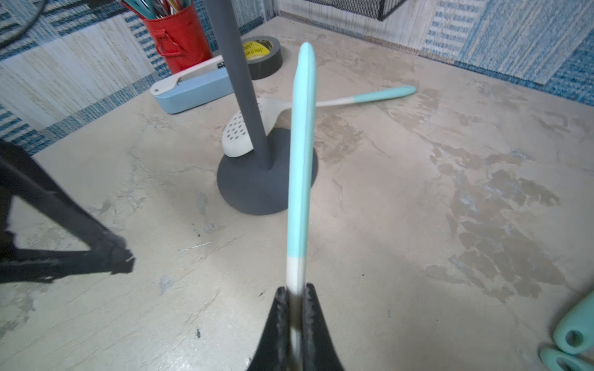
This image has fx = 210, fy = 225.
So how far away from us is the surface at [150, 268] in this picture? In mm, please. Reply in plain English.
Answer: Looking through the camera, the surface at [150, 268] is about 236 mm away.
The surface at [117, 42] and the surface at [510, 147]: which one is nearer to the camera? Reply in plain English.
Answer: Of the surface at [117, 42] and the surface at [510, 147], nearest the camera position is the surface at [510, 147].
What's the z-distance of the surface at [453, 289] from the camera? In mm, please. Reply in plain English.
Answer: From the lens, the surface at [453, 289] is about 194 mm away.
